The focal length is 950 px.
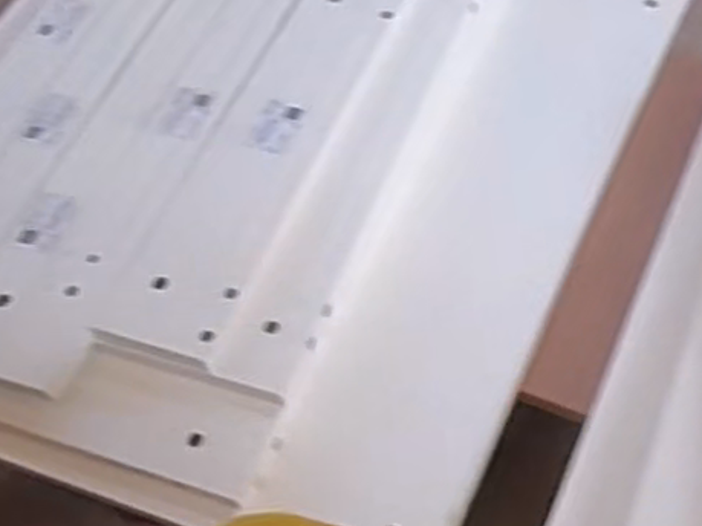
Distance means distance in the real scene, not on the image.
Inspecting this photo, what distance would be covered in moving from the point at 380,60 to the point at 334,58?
0.042 meters

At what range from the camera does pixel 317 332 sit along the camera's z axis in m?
0.754

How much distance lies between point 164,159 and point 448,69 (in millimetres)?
273

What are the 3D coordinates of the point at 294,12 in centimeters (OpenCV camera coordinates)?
(-5.2, -23.9, 92.2)

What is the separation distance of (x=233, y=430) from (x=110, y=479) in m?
0.094

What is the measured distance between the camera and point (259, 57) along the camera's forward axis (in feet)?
2.945

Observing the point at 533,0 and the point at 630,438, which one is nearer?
the point at 630,438

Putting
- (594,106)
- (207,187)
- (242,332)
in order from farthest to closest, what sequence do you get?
1. (594,106)
2. (207,187)
3. (242,332)

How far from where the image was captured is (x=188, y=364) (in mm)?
739

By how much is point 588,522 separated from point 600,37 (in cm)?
51.4

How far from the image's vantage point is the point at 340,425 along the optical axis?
731 mm

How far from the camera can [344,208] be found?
2.641 feet

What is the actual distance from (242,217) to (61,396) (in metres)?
0.195

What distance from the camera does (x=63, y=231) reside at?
81.3 cm

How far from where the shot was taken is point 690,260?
29.36 inches

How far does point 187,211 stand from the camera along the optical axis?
80.3cm

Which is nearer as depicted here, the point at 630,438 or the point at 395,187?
the point at 630,438

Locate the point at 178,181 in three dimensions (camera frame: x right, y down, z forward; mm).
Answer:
(-144, -69, 824)

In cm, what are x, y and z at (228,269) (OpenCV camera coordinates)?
(-9.5, 0.6, 76.8)

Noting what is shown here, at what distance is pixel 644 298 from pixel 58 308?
0.466 metres

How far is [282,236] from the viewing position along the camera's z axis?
787 mm

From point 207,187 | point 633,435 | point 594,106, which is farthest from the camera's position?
point 594,106
